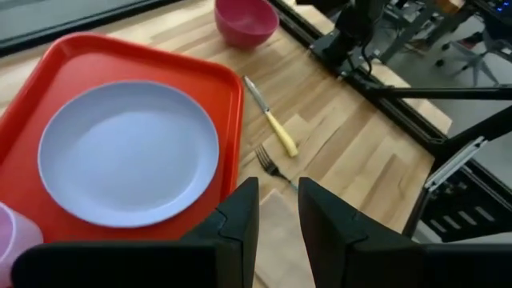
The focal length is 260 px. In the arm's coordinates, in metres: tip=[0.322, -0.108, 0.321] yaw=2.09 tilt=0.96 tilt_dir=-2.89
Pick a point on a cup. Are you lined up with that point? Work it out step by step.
Cup: at (20, 232)
Going straight down, the gripper lands at: (186, 273)
Gap right in the image ≈ -0.186 m
Gap up in the image ≈ 0.027 m
Image right, in the arm's axes = (cos(yaw), sin(yaw)) = (cos(2.09), sin(2.09)) = (-0.496, 0.868)
Image up, in the arm's axes = (-sin(yaw), cos(yaw)) = (-0.868, -0.496)
Move = gap right × image right + gap up × image up = -0.186 × (-0.496, 0.868) + 0.027 × (-0.868, -0.496) = (0.069, -0.175) m
Goal = tip + move = (0.322, -0.108) + (0.069, -0.175) = (0.391, -0.283) m
Length of the move = √(0.069² + (-0.175)²) = 0.188 m
Lined up (within 0.02 m)? 0.188 ≥ 0.02, so no
